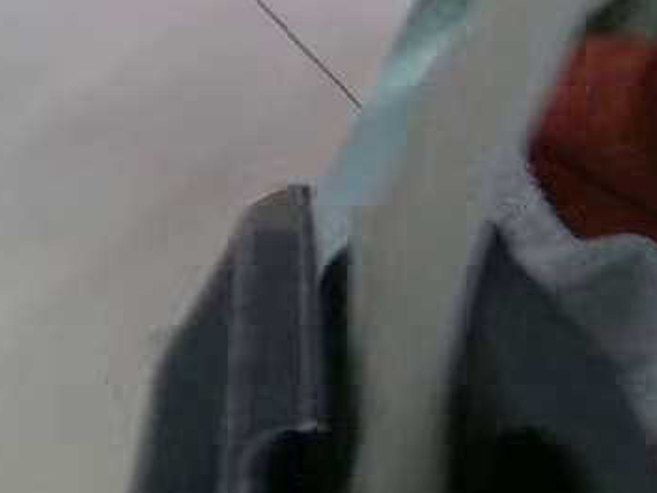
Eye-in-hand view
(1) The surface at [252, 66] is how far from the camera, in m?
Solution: 0.275
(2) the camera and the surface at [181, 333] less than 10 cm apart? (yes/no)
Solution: yes
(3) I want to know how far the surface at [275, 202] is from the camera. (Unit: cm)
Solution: 7.9
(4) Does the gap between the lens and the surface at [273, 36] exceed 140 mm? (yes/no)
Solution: yes
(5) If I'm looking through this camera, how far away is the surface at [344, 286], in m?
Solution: 0.074
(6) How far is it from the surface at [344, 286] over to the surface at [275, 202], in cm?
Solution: 1.3
